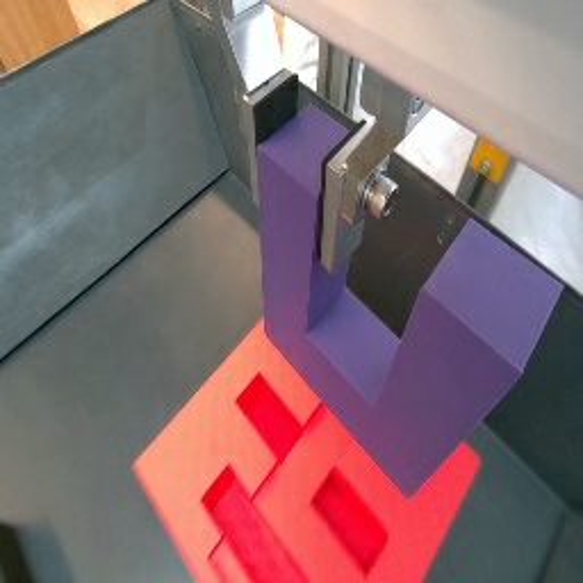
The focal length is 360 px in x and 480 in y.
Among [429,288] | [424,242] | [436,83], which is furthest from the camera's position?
[424,242]

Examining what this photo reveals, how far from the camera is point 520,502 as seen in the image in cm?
36.1

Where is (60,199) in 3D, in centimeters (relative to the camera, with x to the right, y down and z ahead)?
(-29.1, -8.9, 45.6)

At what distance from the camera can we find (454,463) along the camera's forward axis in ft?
1.07

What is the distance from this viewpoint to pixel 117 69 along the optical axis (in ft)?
1.60

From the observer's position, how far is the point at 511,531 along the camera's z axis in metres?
0.35

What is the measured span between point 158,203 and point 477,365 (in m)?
0.49

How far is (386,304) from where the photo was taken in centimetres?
43.9

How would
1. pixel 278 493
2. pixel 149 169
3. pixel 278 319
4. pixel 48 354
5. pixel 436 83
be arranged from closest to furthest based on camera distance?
pixel 436 83, pixel 278 319, pixel 278 493, pixel 48 354, pixel 149 169

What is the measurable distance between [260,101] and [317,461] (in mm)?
275

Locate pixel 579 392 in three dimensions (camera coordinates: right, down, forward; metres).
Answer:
(0.261, 0.068, 0.312)

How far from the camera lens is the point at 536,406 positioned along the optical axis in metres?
0.35

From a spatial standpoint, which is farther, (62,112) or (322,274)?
(62,112)

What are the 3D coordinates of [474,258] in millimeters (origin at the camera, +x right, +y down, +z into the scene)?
(59, -8, 110)

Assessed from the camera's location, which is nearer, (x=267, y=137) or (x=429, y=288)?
(x=429, y=288)

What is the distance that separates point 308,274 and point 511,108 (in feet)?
0.31

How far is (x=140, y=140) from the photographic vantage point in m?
0.50

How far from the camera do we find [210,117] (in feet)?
1.81

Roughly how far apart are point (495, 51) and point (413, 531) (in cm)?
31.3

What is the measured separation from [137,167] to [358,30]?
48.9cm

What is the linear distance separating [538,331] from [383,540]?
293 mm

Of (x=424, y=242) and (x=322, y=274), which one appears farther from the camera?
(x=424, y=242)

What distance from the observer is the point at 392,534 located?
30.2cm
